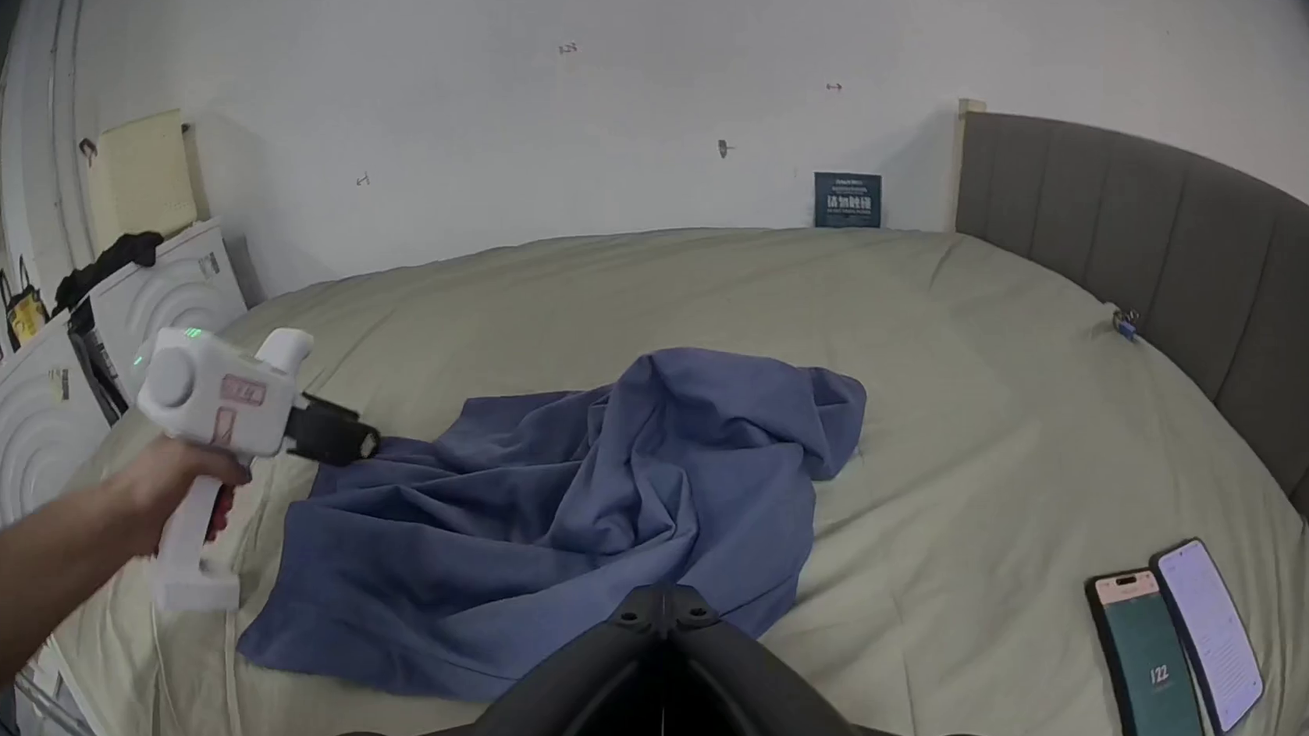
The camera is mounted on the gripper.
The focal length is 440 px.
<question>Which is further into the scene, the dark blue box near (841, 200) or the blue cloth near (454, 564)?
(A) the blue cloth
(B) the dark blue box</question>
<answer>B</answer>
